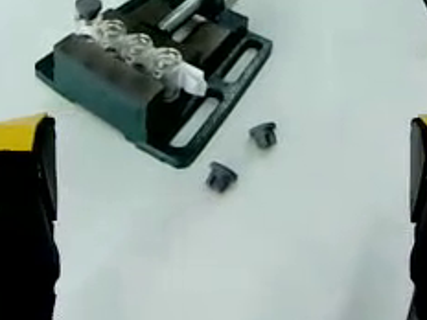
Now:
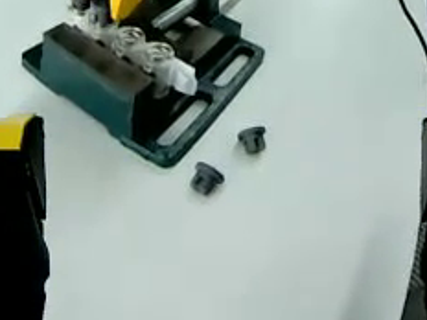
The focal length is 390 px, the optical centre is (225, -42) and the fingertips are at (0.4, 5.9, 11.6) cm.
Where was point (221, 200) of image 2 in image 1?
[234, 198]
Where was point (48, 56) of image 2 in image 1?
[60, 66]
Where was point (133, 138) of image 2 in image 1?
[148, 142]
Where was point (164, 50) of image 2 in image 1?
[172, 55]
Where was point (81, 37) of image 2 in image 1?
[91, 47]
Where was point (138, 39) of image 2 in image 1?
[147, 46]
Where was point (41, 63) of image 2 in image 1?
[53, 72]
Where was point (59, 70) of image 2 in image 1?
[72, 79]
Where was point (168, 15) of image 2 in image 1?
[175, 15]
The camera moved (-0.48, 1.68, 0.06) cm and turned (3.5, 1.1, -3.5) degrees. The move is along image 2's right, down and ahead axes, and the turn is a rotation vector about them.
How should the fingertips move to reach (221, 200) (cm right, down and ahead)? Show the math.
In image 1: (234, 198)
Lens distortion: large, but it mostly cancels out here
With the camera's turn undone = (234, 198) rotated by (-3.5, -1.1, 3.5) degrees = (211, 232)
Disparity in y = 232 - 200 = 32 px
Pixels from centre = 232 - (-42) = 274 px
Depth = (focal length * move down - pixels from centre * move ahead) / disparity = (390 * 1.68 - 274 * 0.06) / 32 = (655.2 - 16.44) / 32 = 638.76 / 32 = 20.0 cm
Right of the camera ~ -0.2 cm
Down from the camera ~ 14.4 cm
From the fingertips = (right, down, depth) - fingertips = (-0.2, 14.4, 20.0) - (0.4, 5.9, 11.6) = (-0.6, 8.5, 8.4) cm
Would the fingertips close on that exact spot? no
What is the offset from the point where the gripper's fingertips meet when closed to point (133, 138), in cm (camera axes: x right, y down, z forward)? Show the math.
In image 1: (148, 142)
Lens distortion: large, but it mostly cancels out here
With the camera's turn undone = (148, 142) rotated by (-3.5, -1.1, 3.5) degrees = (125, 167)
Disparity in y = 167 - 138 = 29 px
Pixels from centre = 167 - (-42) = 209 px
Depth = (focal length * move down - pixels from centre * move ahead) / disparity = (390 * 1.68 - 209 * 0.06) / 29 = (655.2 - 12.54) / 29 = 642.66 / 29 = 22.2 cm
Right of the camera ~ -5.8 cm
Down from the camera ~ 11.4 cm
From the fingertips = (right, down, depth) - fingertips = (-5.8, 11.4, 22.2) - (0.4, 5.9, 11.6) = (-6.2, 5.5, 10.6) cm
Would the fingertips close on that exact spot? no
